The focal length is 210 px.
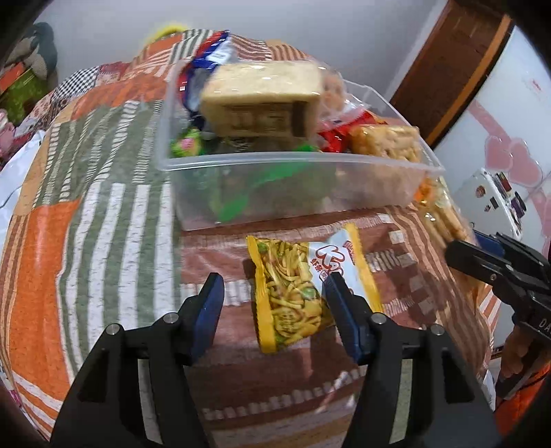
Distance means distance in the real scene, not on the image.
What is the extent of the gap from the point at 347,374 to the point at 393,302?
0.069 metres

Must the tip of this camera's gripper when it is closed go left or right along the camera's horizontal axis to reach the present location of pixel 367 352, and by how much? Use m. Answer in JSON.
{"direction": "right", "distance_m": 0.033}

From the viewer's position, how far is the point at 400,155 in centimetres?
16.1

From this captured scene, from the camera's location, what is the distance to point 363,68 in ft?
4.859

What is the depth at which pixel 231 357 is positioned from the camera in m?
0.100

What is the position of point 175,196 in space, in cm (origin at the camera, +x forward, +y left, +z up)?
(10.7, 5.5, 1.4)

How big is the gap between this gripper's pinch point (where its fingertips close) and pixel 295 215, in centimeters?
5.7

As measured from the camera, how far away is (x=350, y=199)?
171 millimetres

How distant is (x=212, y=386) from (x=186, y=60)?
0.260m

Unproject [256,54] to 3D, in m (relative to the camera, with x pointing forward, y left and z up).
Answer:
(0.487, 0.059, 0.505)

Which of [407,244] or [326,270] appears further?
[407,244]

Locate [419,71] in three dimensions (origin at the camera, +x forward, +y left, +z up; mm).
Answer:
(1302, -1412, 1488)

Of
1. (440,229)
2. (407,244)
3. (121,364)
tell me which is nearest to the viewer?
(121,364)

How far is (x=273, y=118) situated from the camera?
116 mm

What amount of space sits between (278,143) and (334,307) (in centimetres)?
10.6

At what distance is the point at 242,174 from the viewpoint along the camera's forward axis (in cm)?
10.5

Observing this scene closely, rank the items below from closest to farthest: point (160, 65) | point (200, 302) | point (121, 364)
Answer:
point (121, 364)
point (200, 302)
point (160, 65)

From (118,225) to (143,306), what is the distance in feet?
0.222

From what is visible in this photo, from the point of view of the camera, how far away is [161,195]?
155 mm

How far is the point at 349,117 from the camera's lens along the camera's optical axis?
0.574 ft

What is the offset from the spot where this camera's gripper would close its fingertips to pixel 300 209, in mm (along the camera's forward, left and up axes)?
(30, -19, 45)

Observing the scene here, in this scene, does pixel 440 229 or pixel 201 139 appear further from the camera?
pixel 201 139

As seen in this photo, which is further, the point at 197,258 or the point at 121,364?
the point at 197,258

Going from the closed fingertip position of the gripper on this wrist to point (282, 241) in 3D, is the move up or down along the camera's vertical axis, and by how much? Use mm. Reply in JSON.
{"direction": "up", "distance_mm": 23}

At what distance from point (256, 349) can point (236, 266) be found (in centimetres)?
5.5

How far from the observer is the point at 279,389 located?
0.301 ft

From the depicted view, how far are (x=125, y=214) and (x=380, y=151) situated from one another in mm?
210
